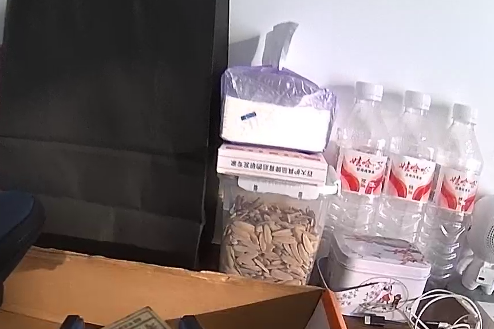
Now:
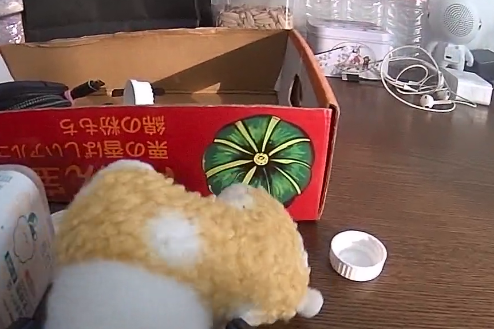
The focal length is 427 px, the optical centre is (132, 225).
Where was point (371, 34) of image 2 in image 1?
[409, 268]
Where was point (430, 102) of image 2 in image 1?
out of view
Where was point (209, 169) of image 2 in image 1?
out of view
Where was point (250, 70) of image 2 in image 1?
out of view
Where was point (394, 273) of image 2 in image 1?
out of view
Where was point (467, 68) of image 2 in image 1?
out of view
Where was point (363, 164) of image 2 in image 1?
out of view
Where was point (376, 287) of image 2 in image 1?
out of view
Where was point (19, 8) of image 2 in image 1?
out of view
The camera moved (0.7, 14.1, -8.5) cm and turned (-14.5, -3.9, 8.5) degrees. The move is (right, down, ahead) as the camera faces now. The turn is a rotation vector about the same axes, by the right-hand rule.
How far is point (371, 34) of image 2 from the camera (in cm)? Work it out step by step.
In image 1: (409, 268)
Lens distortion: too large to triangulate
Depth by eye ≈ 41.3 cm
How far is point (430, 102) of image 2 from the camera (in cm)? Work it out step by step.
In image 1: out of view, so can't triangulate
Depth by eye ≈ 35.7 cm
